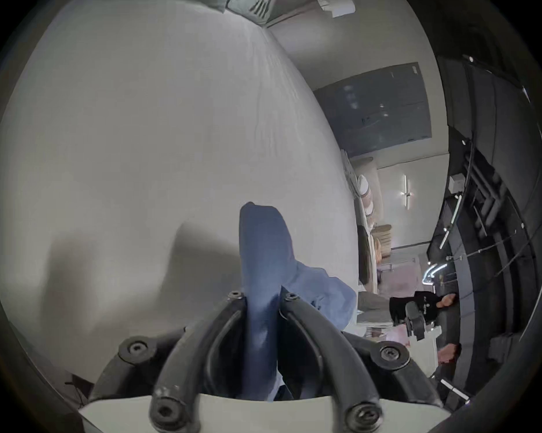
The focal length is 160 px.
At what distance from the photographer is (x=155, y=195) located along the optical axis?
11.6 centimetres

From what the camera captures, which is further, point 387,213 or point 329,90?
point 387,213

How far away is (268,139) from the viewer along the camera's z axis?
0.282m

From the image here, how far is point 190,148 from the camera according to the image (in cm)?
15.0

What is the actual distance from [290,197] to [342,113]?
2813mm

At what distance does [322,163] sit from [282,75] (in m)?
0.383

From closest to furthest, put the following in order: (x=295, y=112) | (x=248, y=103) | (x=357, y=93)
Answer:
(x=248, y=103), (x=295, y=112), (x=357, y=93)

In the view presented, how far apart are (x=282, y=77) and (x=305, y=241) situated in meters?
0.575

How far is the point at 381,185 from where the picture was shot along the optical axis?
308.3cm

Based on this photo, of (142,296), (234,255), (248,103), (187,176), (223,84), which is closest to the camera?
(142,296)

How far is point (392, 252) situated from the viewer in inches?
190.97

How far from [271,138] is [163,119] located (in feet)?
0.681

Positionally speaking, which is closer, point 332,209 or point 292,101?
point 292,101

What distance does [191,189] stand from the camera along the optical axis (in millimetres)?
146

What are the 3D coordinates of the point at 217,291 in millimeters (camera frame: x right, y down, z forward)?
(-53, 74, 146)

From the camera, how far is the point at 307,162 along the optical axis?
0.431 meters

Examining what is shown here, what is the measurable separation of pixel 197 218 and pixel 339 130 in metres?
3.088

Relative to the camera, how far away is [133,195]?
0.100m

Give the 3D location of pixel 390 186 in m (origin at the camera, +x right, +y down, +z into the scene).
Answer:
(2.675, -0.673, 3.015)

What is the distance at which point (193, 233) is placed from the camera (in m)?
0.141

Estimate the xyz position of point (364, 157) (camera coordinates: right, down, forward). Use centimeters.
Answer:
(182.1, -115.8, 273.9)

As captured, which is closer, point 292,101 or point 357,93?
point 292,101

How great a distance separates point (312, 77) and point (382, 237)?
4561 millimetres
